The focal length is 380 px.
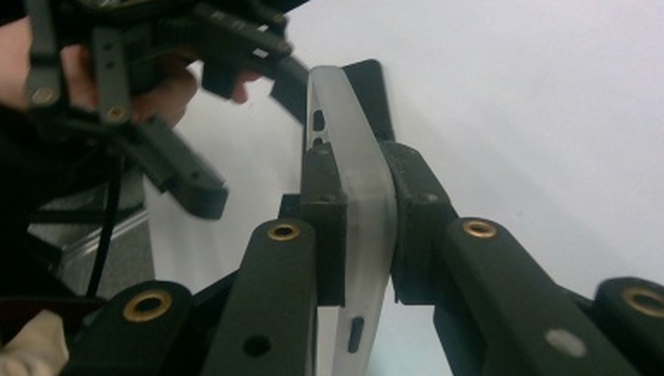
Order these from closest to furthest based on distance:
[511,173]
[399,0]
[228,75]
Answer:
1. [228,75]
2. [511,173]
3. [399,0]

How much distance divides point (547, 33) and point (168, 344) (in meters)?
0.379

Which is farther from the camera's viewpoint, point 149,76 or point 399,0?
point 399,0

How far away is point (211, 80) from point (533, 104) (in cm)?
23.4

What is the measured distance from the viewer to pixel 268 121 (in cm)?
36.7

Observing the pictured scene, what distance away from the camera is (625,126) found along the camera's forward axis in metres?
0.249

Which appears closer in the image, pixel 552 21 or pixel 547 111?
pixel 547 111

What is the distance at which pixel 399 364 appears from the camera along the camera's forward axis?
0.205 meters

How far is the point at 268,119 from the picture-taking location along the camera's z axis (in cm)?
36.8

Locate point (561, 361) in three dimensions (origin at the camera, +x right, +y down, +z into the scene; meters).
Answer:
(0.028, 0.021, 0.046)

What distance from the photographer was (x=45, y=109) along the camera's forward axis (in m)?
0.126

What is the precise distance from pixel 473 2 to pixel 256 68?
30.5 cm

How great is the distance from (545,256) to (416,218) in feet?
0.570

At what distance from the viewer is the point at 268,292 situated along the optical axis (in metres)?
0.060

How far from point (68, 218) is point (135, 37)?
1.327m

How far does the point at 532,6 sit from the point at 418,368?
1.123ft

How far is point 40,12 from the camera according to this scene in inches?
5.52

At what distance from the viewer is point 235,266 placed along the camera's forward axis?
27.6cm

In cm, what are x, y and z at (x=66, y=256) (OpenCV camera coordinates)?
(-93.5, 24.0, 131.3)

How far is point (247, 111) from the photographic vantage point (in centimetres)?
38.8

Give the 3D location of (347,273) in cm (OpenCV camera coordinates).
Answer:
(0.4, 2.0, 9.0)

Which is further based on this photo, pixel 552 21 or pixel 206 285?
pixel 552 21

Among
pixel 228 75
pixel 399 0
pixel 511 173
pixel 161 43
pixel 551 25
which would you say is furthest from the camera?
pixel 399 0
